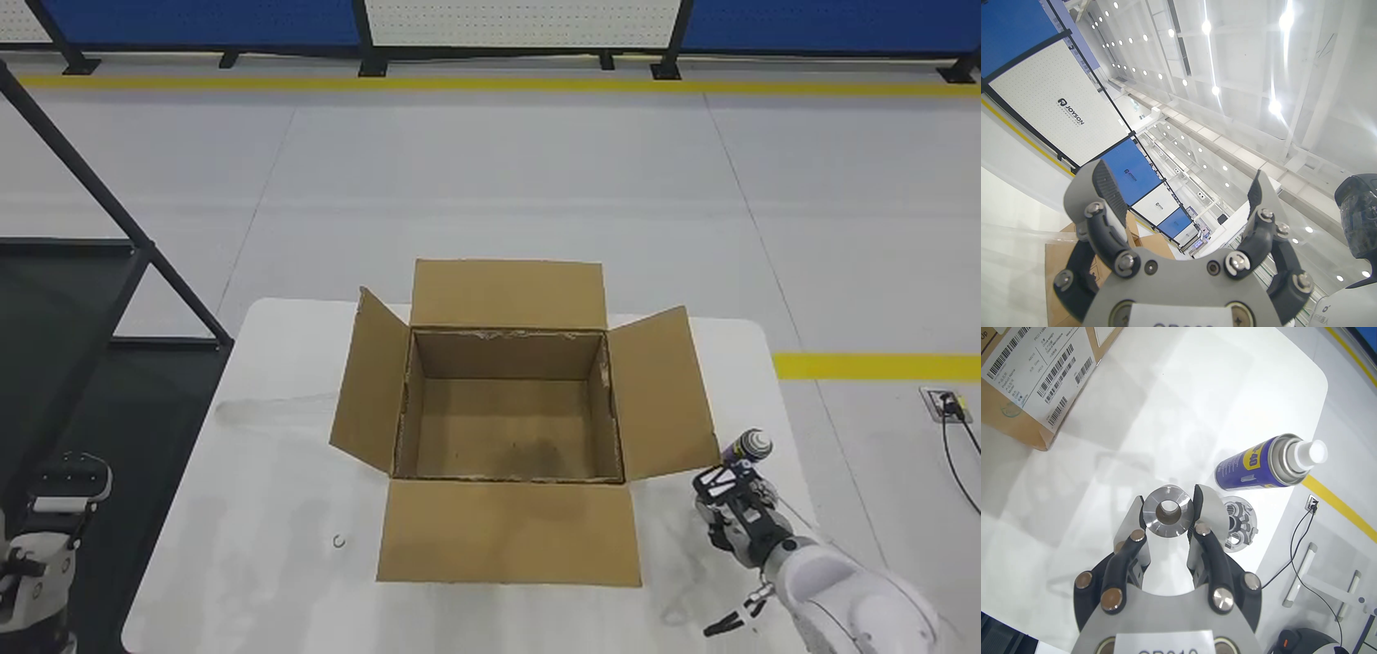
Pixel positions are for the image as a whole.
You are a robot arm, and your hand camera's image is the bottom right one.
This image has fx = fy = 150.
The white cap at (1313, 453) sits 10 centimeters from the camera.
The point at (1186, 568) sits 20 centimeters from the camera.
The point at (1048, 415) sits 15 centimeters from the camera.
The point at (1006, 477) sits 16 centimeters from the camera.
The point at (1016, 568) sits 17 centimeters from the camera.
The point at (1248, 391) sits 21 centimeters from the camera.
